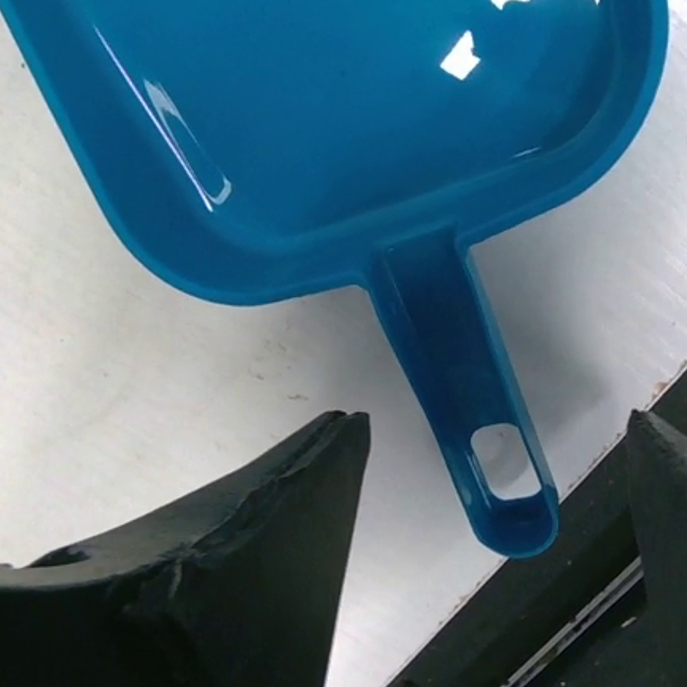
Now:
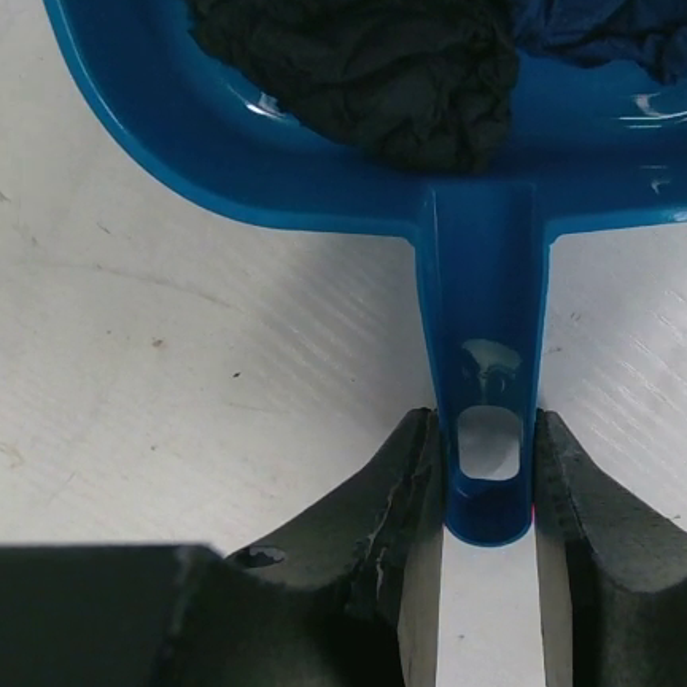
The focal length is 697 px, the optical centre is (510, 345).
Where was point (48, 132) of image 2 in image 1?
out of view
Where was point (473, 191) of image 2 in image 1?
moved
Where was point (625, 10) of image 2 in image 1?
out of view
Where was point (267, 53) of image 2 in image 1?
moved
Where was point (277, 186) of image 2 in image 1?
moved
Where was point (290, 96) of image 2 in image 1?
moved
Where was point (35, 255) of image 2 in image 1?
out of view
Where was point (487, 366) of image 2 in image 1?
moved
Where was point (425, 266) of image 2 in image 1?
moved
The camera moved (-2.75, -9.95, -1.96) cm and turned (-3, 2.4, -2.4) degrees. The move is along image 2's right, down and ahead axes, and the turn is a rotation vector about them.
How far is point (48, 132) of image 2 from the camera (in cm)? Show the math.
Match in image 1: out of view, so can't triangulate
Depth ≈ 13.4 cm
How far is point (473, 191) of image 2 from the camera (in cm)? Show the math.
Match in image 1: it moved, so can't triangulate
Depth ≈ 10.9 cm
